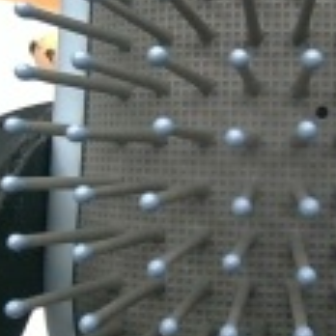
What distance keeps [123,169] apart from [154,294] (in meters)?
0.02

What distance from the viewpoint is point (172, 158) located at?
0.268ft

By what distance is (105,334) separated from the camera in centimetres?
8.2

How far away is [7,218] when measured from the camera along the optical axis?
0.250ft

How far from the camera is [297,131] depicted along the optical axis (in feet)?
0.26

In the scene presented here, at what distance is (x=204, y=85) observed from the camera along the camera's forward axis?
80 millimetres

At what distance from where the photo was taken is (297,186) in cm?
8.0

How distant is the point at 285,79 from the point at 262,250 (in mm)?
22

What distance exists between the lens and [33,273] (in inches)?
3.30

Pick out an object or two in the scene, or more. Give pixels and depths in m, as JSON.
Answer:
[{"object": "bristles", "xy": [314, 125], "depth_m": 0.079}]

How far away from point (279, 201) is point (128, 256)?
0.02 m

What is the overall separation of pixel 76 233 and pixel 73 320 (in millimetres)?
12

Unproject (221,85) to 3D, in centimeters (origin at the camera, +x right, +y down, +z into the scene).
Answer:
(0.7, -1.1, 8.1)

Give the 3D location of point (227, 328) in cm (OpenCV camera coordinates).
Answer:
(0.7, 1.8, 7.2)

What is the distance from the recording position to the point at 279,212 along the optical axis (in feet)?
0.26
